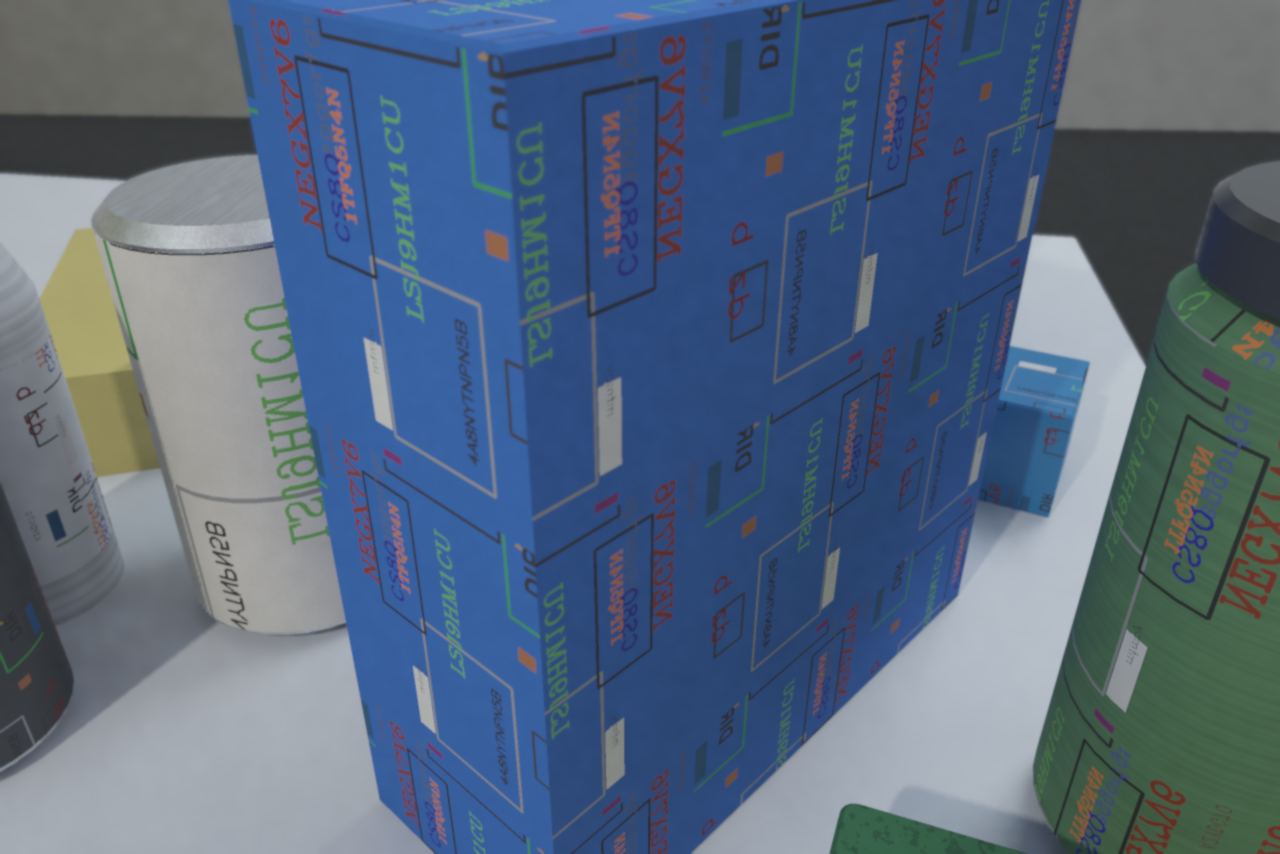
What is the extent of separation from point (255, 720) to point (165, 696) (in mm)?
28

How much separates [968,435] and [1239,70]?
3833mm

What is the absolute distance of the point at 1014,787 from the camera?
0.807ft

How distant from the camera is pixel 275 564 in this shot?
10.75 inches

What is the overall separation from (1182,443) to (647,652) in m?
0.100

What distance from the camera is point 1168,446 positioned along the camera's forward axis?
17.8cm

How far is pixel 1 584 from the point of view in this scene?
0.234 metres

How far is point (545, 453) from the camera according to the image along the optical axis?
14.4 centimetres

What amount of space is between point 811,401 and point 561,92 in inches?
3.61

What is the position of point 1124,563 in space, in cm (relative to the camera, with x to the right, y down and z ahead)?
(9.2, 2.6, 19.3)

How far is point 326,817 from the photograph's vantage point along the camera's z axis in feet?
0.781

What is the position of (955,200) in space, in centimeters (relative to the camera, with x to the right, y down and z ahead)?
(6.5, -4.7, 21.1)

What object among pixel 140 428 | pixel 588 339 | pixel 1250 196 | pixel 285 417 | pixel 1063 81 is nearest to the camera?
pixel 588 339

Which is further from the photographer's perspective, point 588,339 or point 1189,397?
point 1189,397

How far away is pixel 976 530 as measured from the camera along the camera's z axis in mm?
336

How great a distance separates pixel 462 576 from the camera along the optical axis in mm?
169

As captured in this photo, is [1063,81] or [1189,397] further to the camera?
[1063,81]

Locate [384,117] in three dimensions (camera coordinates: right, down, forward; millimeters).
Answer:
(-34, -41, 135)

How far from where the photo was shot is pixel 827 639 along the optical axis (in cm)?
24.3

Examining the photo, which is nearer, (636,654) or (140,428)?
(636,654)

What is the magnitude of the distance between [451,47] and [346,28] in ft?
0.073

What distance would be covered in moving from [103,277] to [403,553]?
12.09 inches

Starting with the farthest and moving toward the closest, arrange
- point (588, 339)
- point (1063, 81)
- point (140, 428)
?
point (140, 428), point (1063, 81), point (588, 339)
